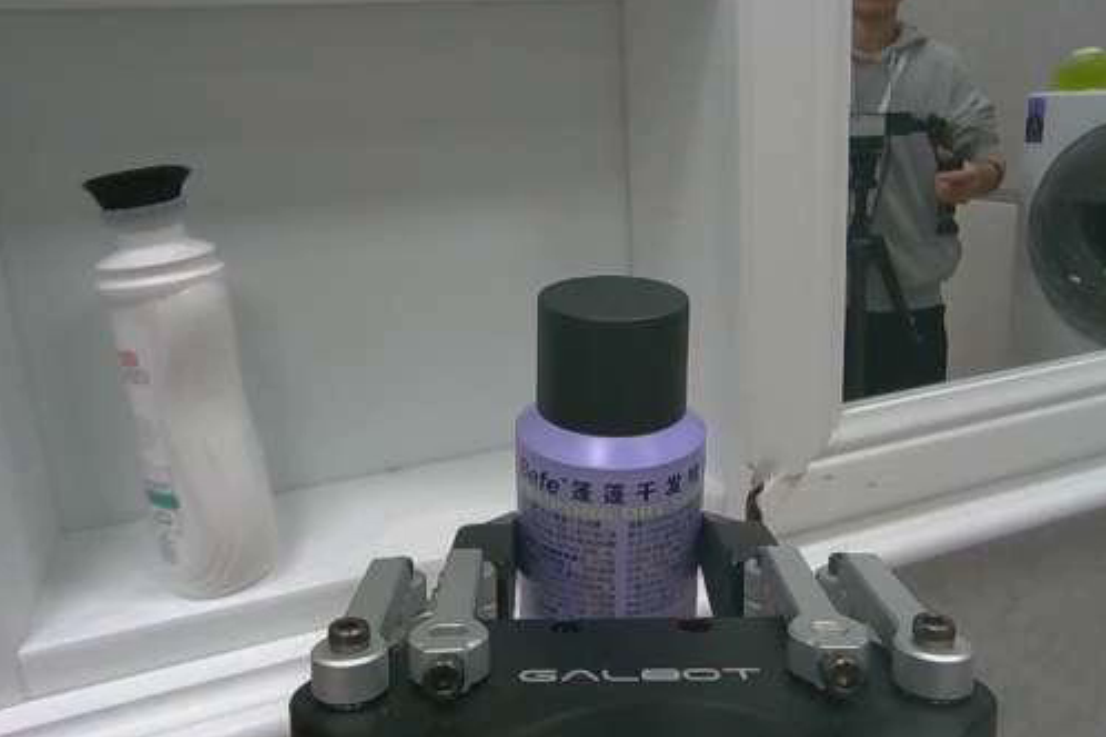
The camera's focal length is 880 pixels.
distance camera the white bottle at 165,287 292 mm.
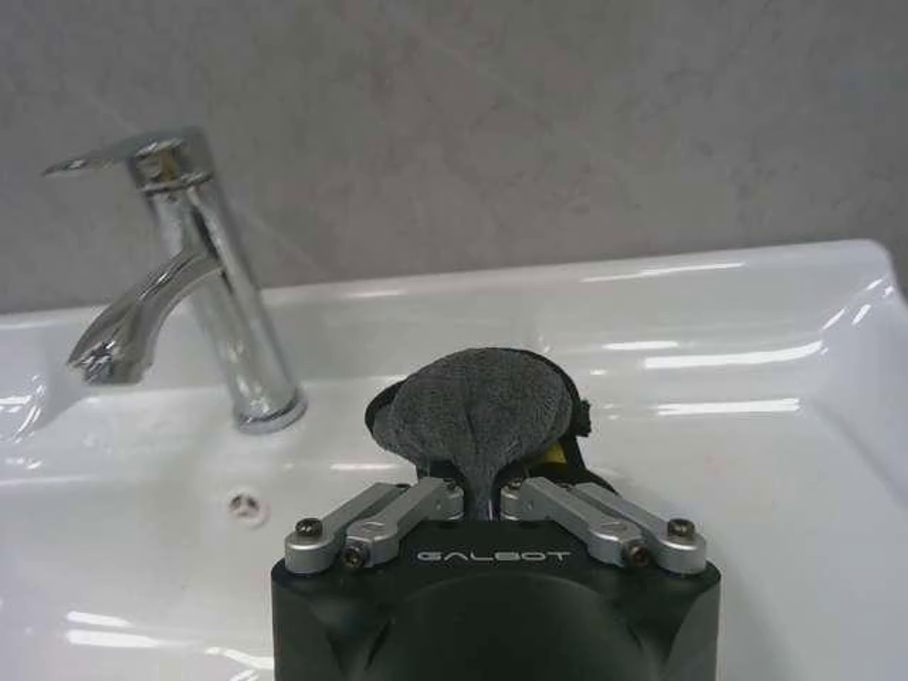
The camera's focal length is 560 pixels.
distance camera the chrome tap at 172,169 281 mm.
